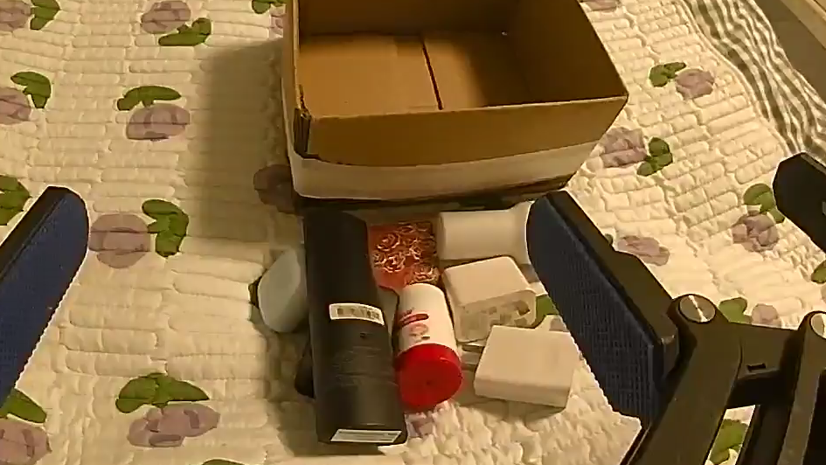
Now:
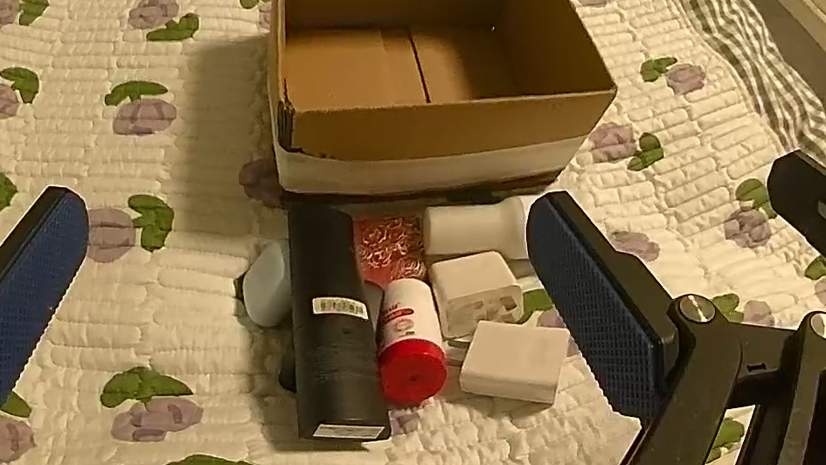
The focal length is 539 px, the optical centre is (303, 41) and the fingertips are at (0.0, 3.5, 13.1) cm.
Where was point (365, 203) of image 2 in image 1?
[379, 208]
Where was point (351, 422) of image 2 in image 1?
[369, 426]
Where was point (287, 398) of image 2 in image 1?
[304, 403]
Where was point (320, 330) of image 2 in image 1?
[337, 335]
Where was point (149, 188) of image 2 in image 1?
[164, 193]
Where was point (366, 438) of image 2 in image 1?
[383, 442]
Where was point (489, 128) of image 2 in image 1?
[501, 134]
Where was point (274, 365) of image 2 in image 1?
[290, 371]
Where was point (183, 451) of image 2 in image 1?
[200, 456]
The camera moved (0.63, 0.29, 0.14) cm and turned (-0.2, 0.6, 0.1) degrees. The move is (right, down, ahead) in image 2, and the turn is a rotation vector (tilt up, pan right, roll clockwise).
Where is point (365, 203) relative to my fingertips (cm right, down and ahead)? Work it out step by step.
Same point in image 1: (379, 208)
Lens distortion: small
Without the rotation = (379, 208) rotated by (0.2, -0.6, -0.1) degrees = (373, 206)
Disparity in x = 373 - 365 = 8 px, too small to triangulate
Estimated depth ≈ 35.1 cm
Right of the camera ≈ 4.2 cm
Down from the camera ≈ 10.9 cm
From the fingertips = (right, down, depth) - fingertips = (4.2, 10.9, 35.1) - (0.0, 3.5, 13.1) = (4.2, 7.4, 22.0) cm
If I closed now, would that point be between the fingertips? no
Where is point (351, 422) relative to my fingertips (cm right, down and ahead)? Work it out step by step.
Same point in image 1: (369, 426)
Lens distortion: too large to triangulate
Estimated depth ≈ 18.1 cm
Right of the camera ≈ 2.0 cm
Down from the camera ≈ 15.7 cm
From the fingertips = (right, down, depth) - fingertips = (2.0, 15.7, 18.1) - (0.0, 3.5, 13.1) = (2.0, 12.2, 5.0) cm
If I closed now, would that point be between the fingertips? no
